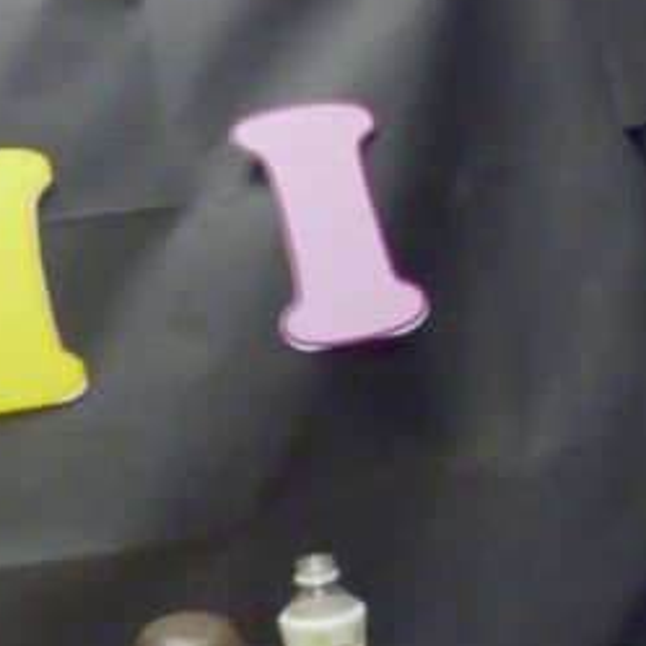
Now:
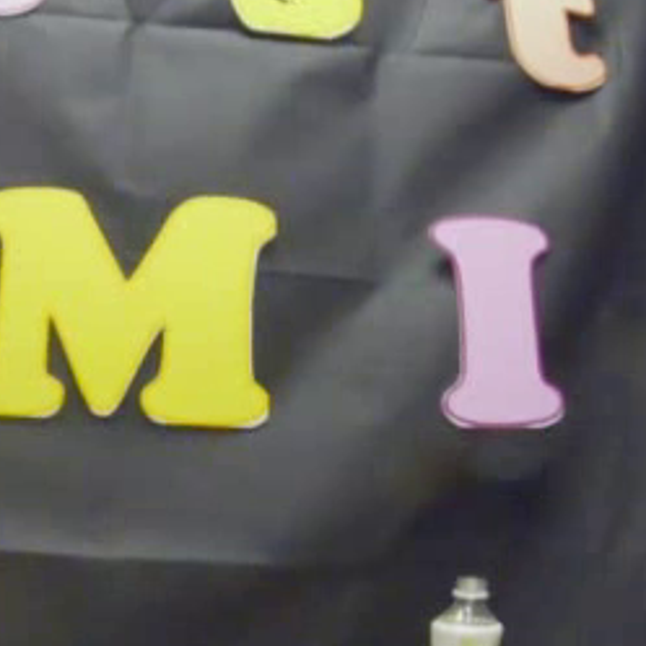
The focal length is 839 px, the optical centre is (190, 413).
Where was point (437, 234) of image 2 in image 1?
[241, 138]
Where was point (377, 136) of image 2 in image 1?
[155, 44]
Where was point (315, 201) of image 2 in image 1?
[94, 131]
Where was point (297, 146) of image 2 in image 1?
[62, 76]
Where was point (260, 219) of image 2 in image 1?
[32, 167]
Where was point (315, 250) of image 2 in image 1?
[104, 186]
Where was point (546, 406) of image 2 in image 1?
[405, 308]
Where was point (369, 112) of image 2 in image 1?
[142, 20]
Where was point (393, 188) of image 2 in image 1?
[182, 97]
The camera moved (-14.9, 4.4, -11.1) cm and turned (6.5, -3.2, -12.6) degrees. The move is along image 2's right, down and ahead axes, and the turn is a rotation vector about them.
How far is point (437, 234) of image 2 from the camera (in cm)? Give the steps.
Same point in image 1: (241, 138)
Lens distortion: too large to triangulate
Depth ~ 102.6 cm
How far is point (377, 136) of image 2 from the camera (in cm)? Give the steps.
Same point in image 1: (155, 44)
Lens distortion: too large to triangulate
Depth ~ 105.5 cm
